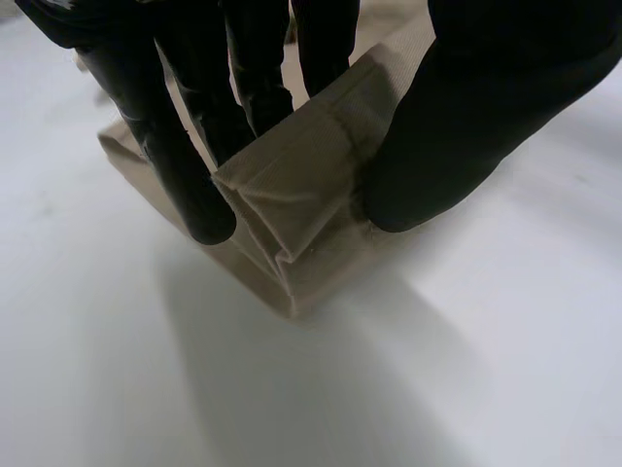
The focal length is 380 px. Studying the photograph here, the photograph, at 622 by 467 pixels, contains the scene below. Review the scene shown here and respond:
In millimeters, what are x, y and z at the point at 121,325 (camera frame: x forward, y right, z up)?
(167, -84, -39)

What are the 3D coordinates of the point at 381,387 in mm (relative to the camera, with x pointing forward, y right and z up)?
(137, 25, -54)

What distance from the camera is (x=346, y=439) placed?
5.08 inches

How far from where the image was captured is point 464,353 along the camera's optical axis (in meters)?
0.14

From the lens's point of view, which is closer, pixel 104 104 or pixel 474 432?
pixel 474 432

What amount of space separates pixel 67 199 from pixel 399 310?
20.9cm

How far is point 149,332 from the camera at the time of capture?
163mm

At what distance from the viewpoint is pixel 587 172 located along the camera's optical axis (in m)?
0.19

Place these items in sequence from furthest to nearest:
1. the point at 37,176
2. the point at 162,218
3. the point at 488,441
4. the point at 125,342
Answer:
the point at 37,176 → the point at 162,218 → the point at 125,342 → the point at 488,441

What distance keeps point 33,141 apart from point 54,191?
0.09 m

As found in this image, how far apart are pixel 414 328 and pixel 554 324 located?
5.3 centimetres

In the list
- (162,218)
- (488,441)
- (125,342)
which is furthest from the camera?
(162,218)

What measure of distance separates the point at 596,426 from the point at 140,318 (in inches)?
6.97

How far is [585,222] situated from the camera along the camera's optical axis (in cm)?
17.1

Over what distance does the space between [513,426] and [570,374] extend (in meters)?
0.03

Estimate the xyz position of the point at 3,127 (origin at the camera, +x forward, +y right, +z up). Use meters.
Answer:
(0.324, -0.264, 0.093)

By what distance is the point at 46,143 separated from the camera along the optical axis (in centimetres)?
28.9

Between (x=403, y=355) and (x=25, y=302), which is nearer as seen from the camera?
(x=403, y=355)

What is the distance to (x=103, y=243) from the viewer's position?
0.20 m

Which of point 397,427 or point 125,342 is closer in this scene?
point 397,427

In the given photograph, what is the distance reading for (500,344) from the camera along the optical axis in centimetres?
14.2

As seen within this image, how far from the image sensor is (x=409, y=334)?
0.483ft

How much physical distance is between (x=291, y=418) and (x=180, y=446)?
40 millimetres
